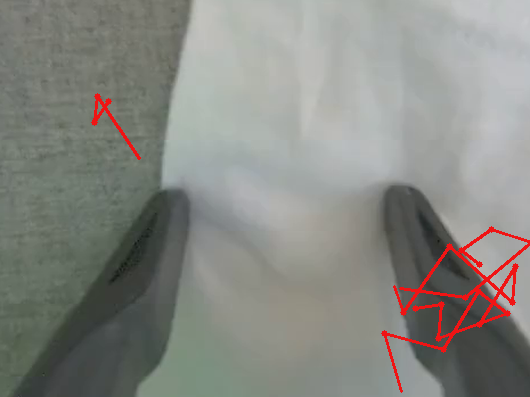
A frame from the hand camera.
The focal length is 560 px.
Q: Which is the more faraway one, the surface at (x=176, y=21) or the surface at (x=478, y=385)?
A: The more distant is the surface at (x=176, y=21).
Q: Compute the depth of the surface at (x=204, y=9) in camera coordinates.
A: The surface at (x=204, y=9) sits about 9.4cm away.
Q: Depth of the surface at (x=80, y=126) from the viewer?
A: 9.0cm or so.
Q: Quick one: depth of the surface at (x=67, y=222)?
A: Depth: 9.0cm.
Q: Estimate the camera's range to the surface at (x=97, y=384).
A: The depth is 7.0cm.
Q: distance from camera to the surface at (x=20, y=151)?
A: Around 8.8cm.
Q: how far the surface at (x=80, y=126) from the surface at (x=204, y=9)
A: It comes to 2.9cm.
